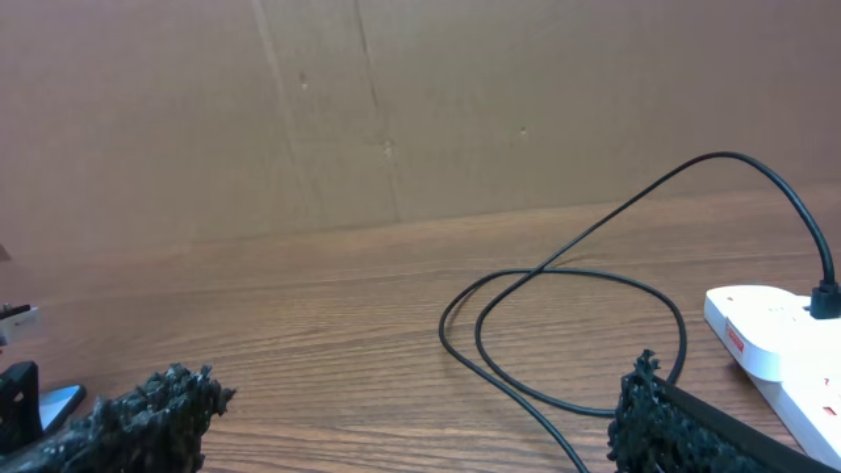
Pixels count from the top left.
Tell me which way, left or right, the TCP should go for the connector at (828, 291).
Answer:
Right
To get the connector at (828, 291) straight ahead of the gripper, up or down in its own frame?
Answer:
Down
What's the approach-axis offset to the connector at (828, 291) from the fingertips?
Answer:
5.6 inches
